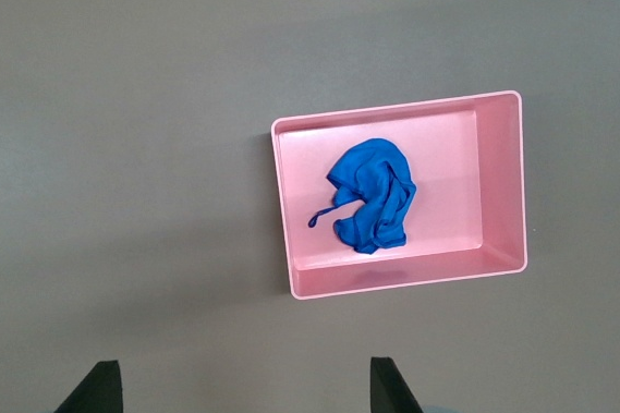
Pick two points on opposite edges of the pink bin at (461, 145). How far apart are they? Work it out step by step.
Physical span: about 34.0 cm
Opposite edges: (281, 210), (523, 181)
Apparent span = sqrt((523 - 281)^2 + (210 - 181)^2) = 244 px
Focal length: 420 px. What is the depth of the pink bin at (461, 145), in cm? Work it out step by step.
Distance = focal length * physical span / apparent span = 420 * 34.0 / 244 = 58.5 cm
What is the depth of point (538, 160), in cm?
64.7
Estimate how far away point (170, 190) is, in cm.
65.0
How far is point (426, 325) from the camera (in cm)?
68.6
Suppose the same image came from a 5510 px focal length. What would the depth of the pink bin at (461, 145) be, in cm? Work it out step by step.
Distance = focal length * physical span / apparent span = 5510 * 34.0 / 244 = 767.8 cm
